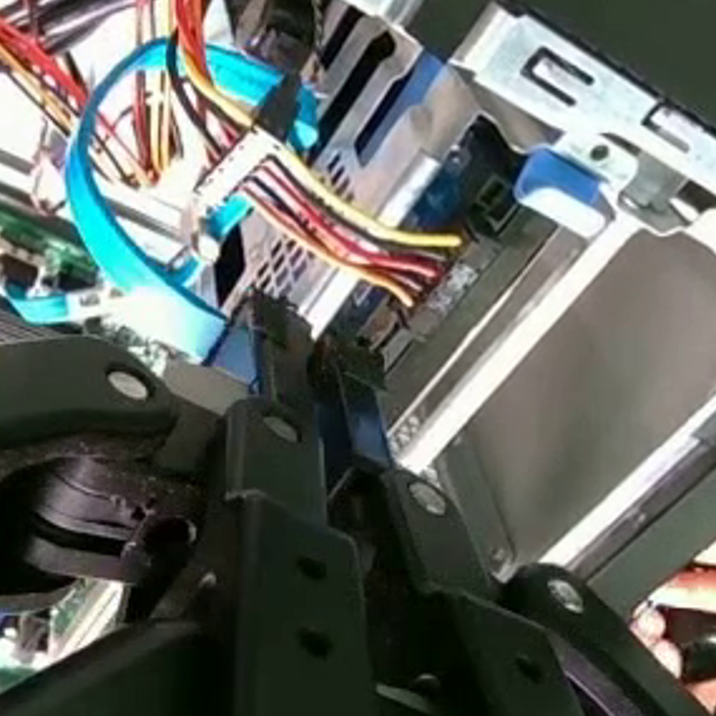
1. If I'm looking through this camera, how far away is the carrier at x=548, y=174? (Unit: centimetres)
18.0 cm.
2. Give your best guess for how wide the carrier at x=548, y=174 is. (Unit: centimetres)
1.1 cm.
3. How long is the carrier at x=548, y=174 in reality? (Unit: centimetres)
1.9 cm.
